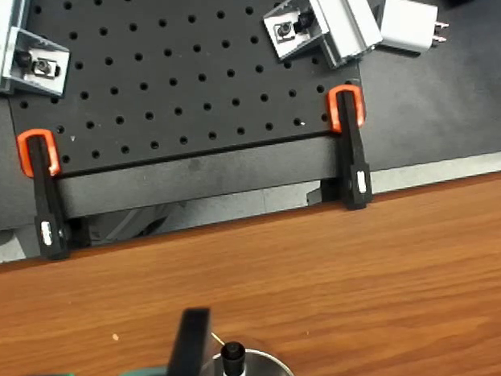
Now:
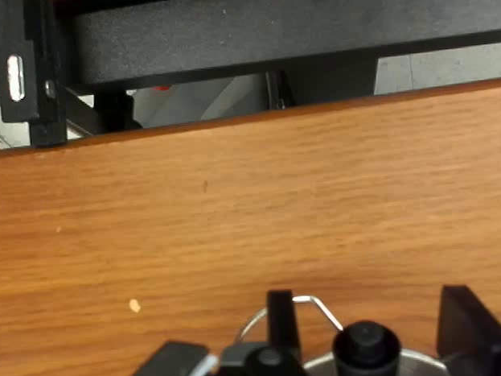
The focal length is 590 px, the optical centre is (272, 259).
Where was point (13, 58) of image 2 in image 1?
[44, 224]
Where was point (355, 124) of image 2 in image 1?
[218, 240]
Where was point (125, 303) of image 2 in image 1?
[110, 336]
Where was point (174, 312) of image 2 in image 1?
[136, 338]
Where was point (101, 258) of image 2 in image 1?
[94, 315]
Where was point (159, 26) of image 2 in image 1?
[109, 188]
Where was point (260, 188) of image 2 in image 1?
[174, 274]
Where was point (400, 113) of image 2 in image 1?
[238, 234]
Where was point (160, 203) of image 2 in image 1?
[123, 284]
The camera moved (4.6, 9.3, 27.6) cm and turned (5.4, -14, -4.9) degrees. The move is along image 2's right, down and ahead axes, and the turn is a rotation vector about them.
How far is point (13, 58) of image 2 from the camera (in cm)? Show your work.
Same point in image 1: (44, 224)
Lens distortion: small
With the camera's turn undone = (44, 224) rotated by (-5.4, 14, 4.9) degrees = (200, 268)
Parallax in y = 268 - 58 = 210 px
Pixels from centre = 268 - 259 = 9 px
Depth = (focal length * move down - pixels from centre * move ahead) / parallax = (590 * 9.3 - 9 * 27.6) / 210 = (5487 - 248.4) / 210 = 5238.6 / 210 = 24.9 cm
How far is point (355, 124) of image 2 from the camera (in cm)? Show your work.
Same point in image 1: (218, 240)
Lens distortion: small
With the camera's turn undone = (218, 240) rotated by (-5.4, 14, 4.9) degrees = (362, 298)
Parallax in y = 298 - 124 = 174 px
Pixels from centre = 298 - 259 = 39 px
Depth = (focal length * move down - pixels from centre * move ahead) / parallax = (590 * 9.3 - 39 * 27.6) / 174 = (5487 - 1076.4) / 174 = 4410.6 / 174 = 25.3 cm
